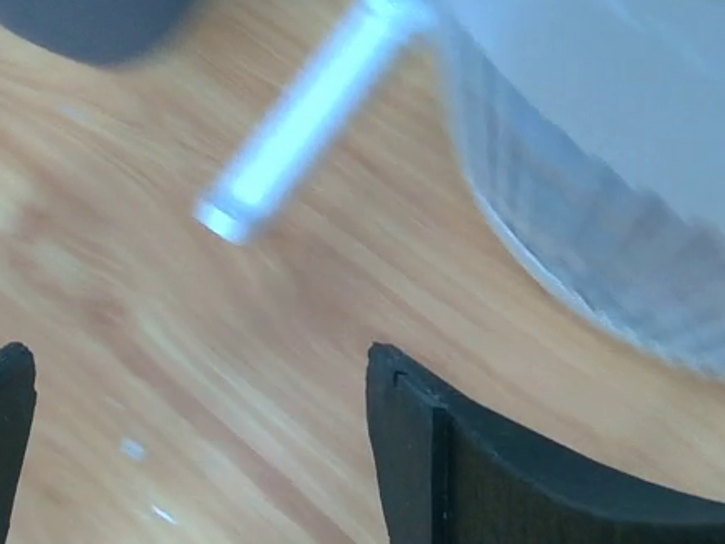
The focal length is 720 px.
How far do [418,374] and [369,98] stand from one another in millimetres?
342

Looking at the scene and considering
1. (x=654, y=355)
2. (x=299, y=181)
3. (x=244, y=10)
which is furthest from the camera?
(x=244, y=10)

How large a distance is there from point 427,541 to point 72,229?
392 mm

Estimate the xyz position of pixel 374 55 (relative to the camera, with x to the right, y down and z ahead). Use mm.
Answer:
(5, -128, 429)

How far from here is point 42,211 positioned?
44.6 centimetres

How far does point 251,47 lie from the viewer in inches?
18.22

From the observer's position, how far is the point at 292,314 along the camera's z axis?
411 mm

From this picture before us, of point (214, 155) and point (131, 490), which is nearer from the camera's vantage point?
point (131, 490)

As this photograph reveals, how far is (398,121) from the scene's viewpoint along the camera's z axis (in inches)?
17.22

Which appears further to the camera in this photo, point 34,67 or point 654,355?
point 34,67

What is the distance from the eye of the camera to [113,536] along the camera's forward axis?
38.5 cm

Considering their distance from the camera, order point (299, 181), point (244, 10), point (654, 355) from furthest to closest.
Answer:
point (244, 10), point (299, 181), point (654, 355)

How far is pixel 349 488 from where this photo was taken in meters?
0.383

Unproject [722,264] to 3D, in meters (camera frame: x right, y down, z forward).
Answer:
(0.093, -0.002, 0.208)

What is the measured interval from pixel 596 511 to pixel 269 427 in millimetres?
340

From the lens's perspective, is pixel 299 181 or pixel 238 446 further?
pixel 299 181

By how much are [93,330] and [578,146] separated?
0.318 metres

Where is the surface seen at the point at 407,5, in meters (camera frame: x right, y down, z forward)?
(0.024, -0.154, 0.423)

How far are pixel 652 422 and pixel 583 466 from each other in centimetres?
31.2

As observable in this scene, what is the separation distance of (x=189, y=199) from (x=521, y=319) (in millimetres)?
206

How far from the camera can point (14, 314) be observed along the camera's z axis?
0.428m

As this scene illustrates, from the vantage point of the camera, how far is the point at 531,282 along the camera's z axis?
404 millimetres

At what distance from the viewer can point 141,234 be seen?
43.4 cm
